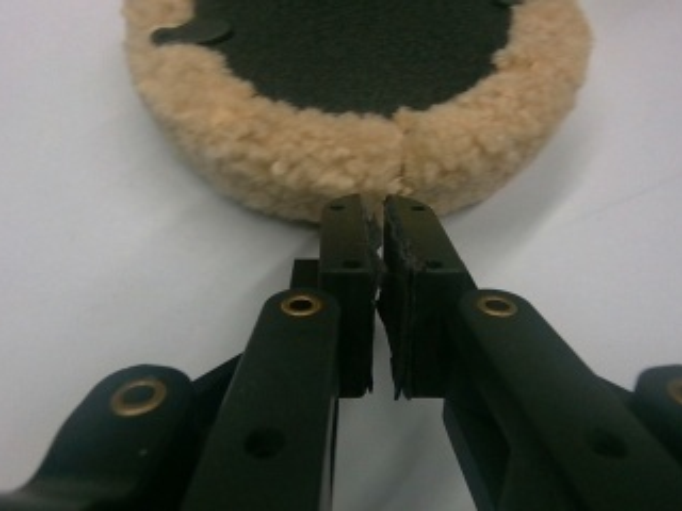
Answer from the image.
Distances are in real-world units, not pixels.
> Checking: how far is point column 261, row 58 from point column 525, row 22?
73 mm
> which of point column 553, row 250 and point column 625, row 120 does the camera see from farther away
point column 625, row 120
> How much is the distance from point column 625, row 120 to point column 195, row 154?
136 mm
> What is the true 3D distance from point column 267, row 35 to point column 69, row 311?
90 mm
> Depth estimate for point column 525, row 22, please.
127 mm
